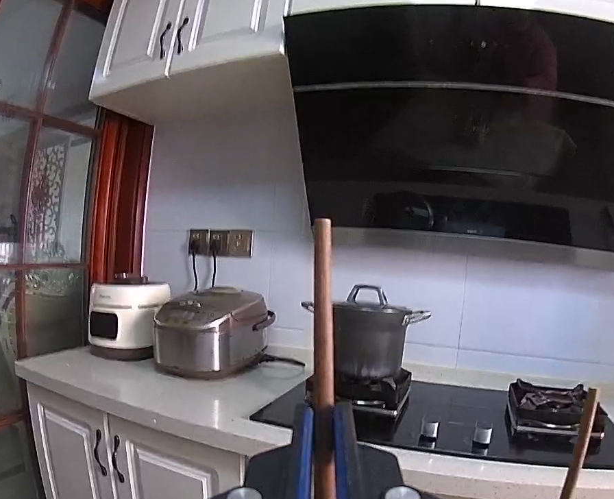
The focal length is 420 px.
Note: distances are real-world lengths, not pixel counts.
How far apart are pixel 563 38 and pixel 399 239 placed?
717 millimetres

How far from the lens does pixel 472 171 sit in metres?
0.965

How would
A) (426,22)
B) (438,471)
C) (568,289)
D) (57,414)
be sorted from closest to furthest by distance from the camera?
(438,471) < (426,22) < (57,414) < (568,289)

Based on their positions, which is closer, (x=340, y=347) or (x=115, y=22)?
(x=340, y=347)

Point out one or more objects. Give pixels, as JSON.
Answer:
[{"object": "brown chopstick", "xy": [323, 342]}]

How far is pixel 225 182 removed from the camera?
143.7 centimetres

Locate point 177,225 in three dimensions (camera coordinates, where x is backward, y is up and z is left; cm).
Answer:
(-150.8, 9.8, 47.5)

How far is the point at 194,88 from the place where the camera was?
3.984 ft

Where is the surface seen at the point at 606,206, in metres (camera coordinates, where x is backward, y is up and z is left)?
(-0.857, 0.136, -0.735)

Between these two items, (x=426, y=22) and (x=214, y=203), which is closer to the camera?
(x=426, y=22)

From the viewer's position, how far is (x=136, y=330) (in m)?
1.129

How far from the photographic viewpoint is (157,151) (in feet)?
5.122

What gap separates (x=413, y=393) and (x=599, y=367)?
0.587 m

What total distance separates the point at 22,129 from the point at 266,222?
35.89 inches

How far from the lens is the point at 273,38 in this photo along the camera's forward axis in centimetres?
98.5

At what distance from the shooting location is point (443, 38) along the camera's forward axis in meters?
0.841

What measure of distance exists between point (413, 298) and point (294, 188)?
50.5 cm

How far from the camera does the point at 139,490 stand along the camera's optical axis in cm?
82.7
